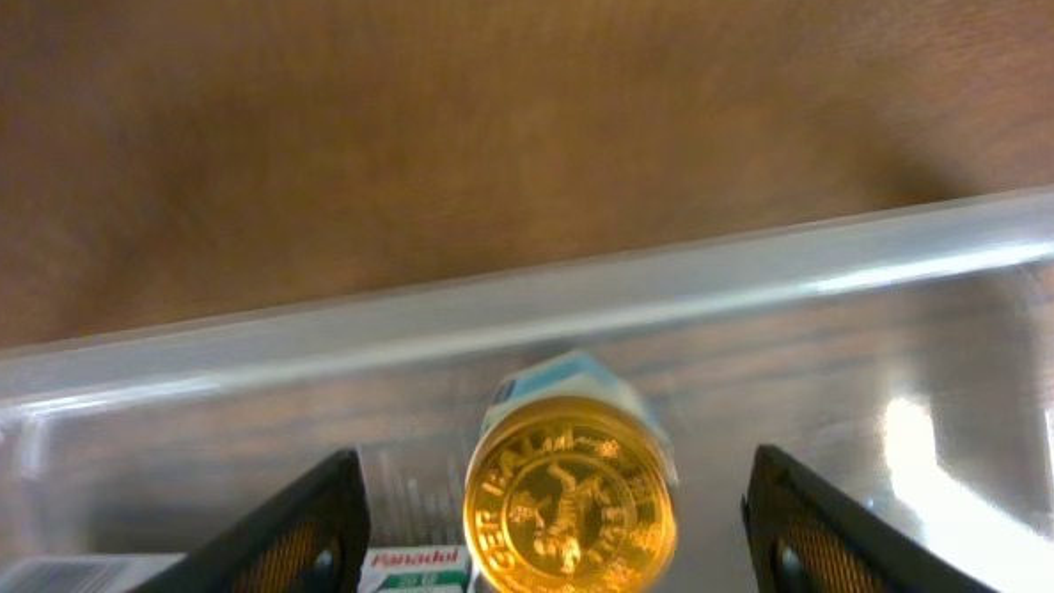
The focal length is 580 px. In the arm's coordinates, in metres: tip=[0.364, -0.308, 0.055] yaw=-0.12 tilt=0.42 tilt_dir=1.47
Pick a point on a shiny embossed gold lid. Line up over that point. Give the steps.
Shiny embossed gold lid: pixel (566, 510)
Where the gripper would land: (557, 458)
Offset right in the picture ≈ 0.002 m
Offset up in the picture ≈ -0.009 m
Picture right, in the arm's axes = (cos(yaw), sin(yaw)) = (cos(-0.12), sin(-0.12)) = (0.993, -0.120)
Picture up, in the arm's axes = (-sin(yaw), cos(yaw)) = (0.120, 0.993)
Move = offset right · picture right + offset up · picture up = 0.002 · (0.993, -0.120) + (-0.009) · (0.120, 0.993) = (0.001, -0.009) m
Target = tip + move = (0.364, -0.308) + (0.001, -0.009) = (0.365, -0.317) m
Distance to move = √(0.001² + (-0.009)²) = 0.009 m
Lined up to begin with (within 0.02 m)? 0.009 < 0.02, so yes
